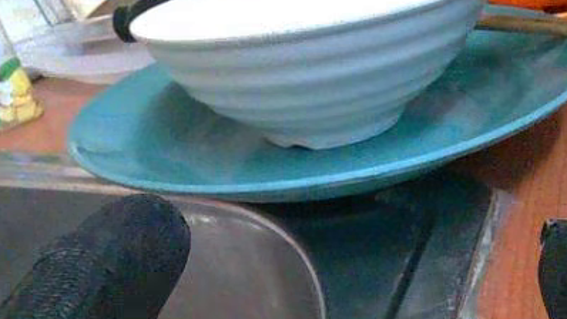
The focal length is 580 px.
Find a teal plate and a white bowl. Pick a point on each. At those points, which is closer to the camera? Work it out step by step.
Teal plate: pixel (143, 134), depth ≈ 27.1 cm
White bowl: pixel (314, 53), depth ≈ 19.4 cm
Comparison: 19.4 < 27.1
Closer to the camera: white bowl
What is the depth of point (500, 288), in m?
0.180
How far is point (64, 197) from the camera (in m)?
0.311
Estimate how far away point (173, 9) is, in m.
0.288
